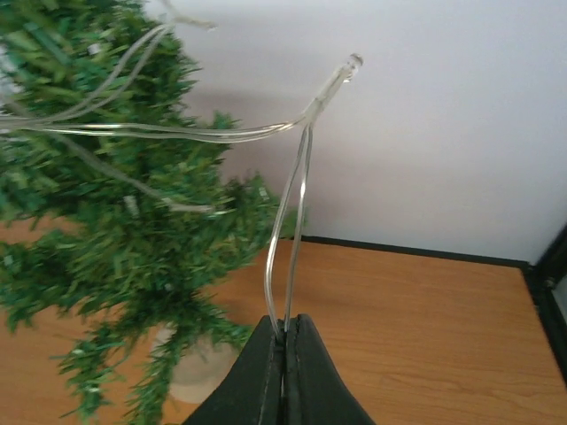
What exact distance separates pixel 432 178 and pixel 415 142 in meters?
0.064

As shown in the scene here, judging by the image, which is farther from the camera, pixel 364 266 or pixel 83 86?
pixel 364 266

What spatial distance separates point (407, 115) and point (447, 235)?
22.0 centimetres

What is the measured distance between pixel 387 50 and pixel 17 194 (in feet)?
1.199

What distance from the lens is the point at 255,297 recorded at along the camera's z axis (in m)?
0.490

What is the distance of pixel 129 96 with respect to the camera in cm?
17.2

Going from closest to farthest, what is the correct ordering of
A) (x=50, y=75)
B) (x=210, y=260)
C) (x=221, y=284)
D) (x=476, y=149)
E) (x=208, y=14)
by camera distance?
(x=50, y=75) < (x=210, y=260) < (x=208, y=14) < (x=476, y=149) < (x=221, y=284)

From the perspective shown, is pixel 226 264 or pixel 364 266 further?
pixel 364 266

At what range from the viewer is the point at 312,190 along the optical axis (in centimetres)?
52.9

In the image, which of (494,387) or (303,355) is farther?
(494,387)

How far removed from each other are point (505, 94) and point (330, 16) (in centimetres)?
21.6

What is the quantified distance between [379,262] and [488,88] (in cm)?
27.5

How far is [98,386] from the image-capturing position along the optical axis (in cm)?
21.1

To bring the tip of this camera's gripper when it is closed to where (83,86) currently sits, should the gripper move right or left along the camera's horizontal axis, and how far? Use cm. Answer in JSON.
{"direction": "left", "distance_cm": 9.6}

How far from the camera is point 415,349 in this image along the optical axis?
42.9cm

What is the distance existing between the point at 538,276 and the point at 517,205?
14.0cm

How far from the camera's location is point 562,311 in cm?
51.0

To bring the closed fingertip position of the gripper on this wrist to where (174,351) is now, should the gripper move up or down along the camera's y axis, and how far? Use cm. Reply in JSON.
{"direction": "down", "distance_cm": 7.8}

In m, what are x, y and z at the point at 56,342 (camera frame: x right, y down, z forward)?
(-0.294, 0.170, 0.444)

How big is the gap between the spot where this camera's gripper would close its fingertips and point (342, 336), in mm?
379

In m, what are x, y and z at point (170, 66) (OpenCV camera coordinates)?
(-0.069, -0.088, 0.210)

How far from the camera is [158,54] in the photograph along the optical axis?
19.8 centimetres

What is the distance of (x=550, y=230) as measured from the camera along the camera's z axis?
50.1cm

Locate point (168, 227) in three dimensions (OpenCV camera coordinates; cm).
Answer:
(-7.5, 1.1, 22.7)

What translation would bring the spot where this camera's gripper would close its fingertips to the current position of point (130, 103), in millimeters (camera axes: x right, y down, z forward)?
(-78, -86, 77)

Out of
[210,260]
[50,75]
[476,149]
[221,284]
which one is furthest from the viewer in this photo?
[221,284]

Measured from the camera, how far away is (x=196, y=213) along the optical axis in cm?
22.5
